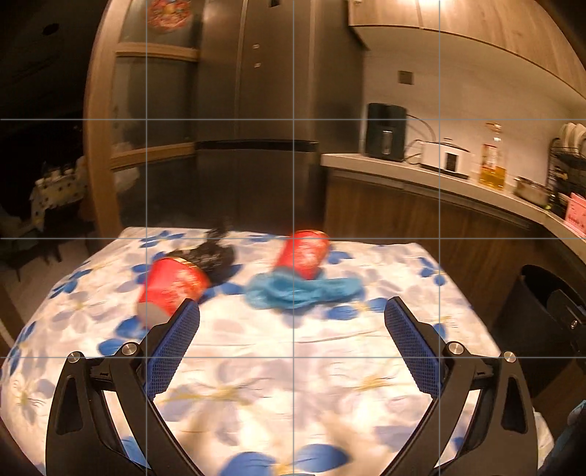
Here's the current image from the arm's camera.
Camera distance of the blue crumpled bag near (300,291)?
It's roughly 27.0 cm from the lens.

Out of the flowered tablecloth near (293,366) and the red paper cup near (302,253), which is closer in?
the flowered tablecloth

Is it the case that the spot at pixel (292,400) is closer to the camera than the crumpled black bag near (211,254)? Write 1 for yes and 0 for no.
1

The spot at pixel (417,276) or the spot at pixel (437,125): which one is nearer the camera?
The spot at pixel (417,276) is nearer the lens.

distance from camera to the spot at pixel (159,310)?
Depth: 19.8 cm.

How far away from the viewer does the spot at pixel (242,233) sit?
Looks like 49.8 cm.

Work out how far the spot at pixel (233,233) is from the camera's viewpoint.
Estimated at 49.2 cm.

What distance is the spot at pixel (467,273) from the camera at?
About 70.8 cm.

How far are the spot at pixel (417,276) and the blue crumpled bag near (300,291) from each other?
Looks like 25.7 cm.

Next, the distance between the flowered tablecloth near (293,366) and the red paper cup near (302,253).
About 14.6 cm, straight-line.

